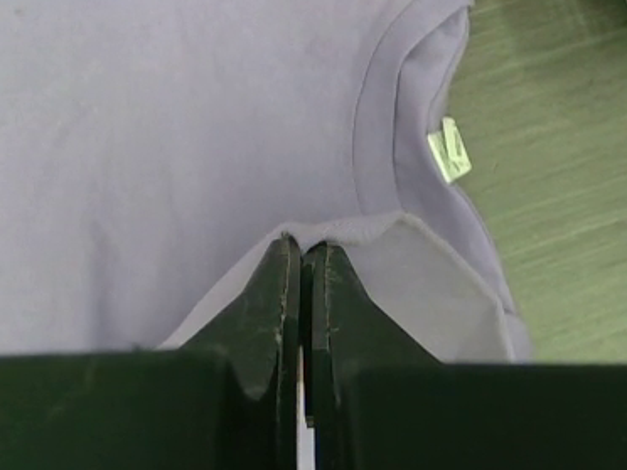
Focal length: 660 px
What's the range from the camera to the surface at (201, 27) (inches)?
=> 13.1 in
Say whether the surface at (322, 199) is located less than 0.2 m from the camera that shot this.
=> no
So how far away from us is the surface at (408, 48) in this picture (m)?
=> 0.309 m
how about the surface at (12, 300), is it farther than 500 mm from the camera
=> no
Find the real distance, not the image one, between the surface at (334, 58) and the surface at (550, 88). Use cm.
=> 11.0 cm
